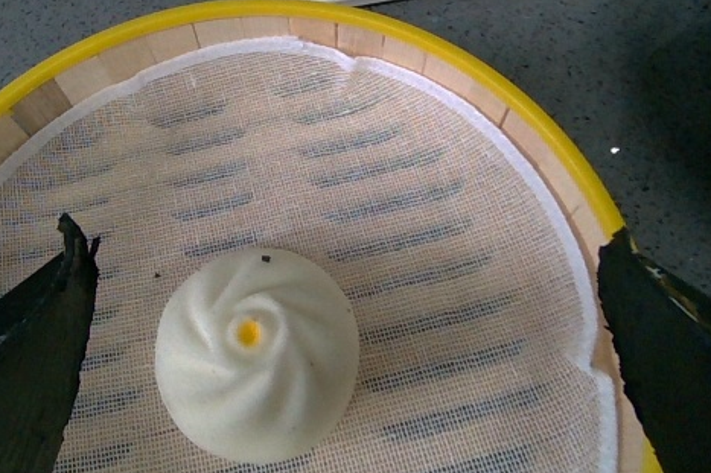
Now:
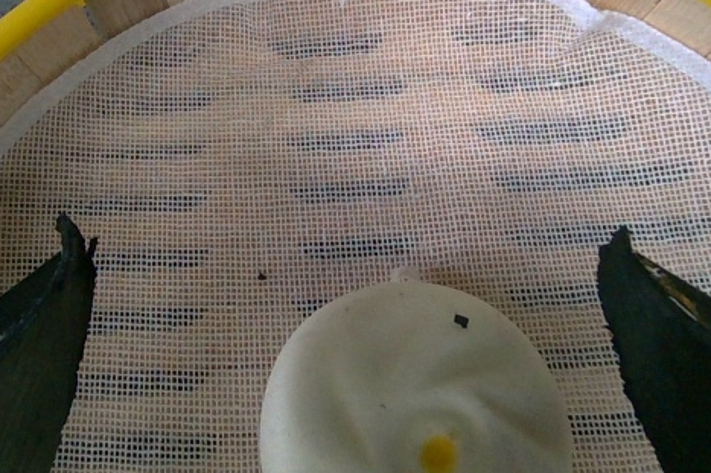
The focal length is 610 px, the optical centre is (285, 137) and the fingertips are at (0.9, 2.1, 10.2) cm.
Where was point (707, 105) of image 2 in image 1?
[434, 105]
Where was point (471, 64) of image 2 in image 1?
[288, 109]
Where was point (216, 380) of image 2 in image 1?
[132, 350]
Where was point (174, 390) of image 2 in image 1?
[103, 362]
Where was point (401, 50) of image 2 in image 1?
[239, 109]
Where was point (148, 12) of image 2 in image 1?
[58, 112]
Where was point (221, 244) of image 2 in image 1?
[127, 259]
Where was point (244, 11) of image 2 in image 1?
[126, 101]
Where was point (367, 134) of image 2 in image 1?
[221, 168]
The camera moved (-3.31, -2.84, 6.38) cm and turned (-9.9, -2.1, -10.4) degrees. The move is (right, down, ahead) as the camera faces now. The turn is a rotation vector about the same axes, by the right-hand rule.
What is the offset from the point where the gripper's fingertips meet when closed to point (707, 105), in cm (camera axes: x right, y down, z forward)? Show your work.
In image 1: (434, 105)
Lens distortion: small
Corrected for the turn = (434, 105) rotated by (9.9, 2.1, 10.4) degrees = (474, 28)
Disparity in x = 474 - 707 = -233 px
Pixels from centre = 474 - 285 = 189 px
Depth = (focal length * move right - pixels from centre * move ahead) / disparity = (610 * (-3.31) - 189 * 6.38) / (-233) = (-2019.1 - 1205.82) / (-233) = -3224.92 / (-233) = 13.8 cm
Right of the camera = (x - centre x) * depth / focal length = (707 - 285) * 13.8 / 610 = 9.5 cm
Down from the camera = (y - centre y) * depth / focal length = (105 - 137) * 13.8 / 610 = -0.7 cm
Offset = (right, down, depth) - fingertips = (9.5, -0.7, 13.8) - (0.9, 2.1, 10.2) = (8.6, -2.8, 3.6) cm
Between the fingers? no
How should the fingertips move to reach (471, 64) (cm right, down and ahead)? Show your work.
In image 1: (288, 109)
Lens distortion: small
Corrected for the turn = (288, 109) rotated by (9.9, 2.1, 10.4) degrees = (325, 5)
Disparity in x = 325 - 471 = -146 px
Pixels from centre = 325 - 285 = 40 px
Depth = (focal length * move right - pixels from centre * move ahead) / disparity = (610 * (-3.31) - 40 * 6.38) / (-146) = (-2019.1 - 255.2) / (-146) = -2274.3 / (-146) = 15.6 cm
Right of the camera = (x - centre x) * depth / focal length = (471 - 285) * 15.6 / 610 = 4.8 cm
Down from the camera = (y - centre y) * depth / focal length = (64 - 137) * 15.6 / 610 = -1.9 cm
Offset = (right, down, depth) - fingertips = (4.8, -1.9, 15.6) - (0.9, 2.1, 10.2) = (3.9, -4.0, 5.4) cm
Between the fingers? no
